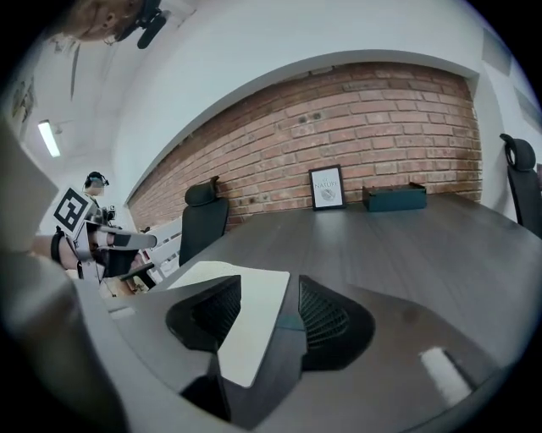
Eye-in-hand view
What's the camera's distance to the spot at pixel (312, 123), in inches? Its depth is about 20.3 in.
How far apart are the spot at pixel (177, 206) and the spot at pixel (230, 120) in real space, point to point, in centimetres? Estimated: 100.7 cm.
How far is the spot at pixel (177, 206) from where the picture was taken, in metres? It's roughly 1.158 m from the lens.
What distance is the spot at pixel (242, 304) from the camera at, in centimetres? It's 20.0 cm away.
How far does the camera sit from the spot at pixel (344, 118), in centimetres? I'd say 45.4 cm.
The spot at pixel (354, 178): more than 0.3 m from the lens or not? yes
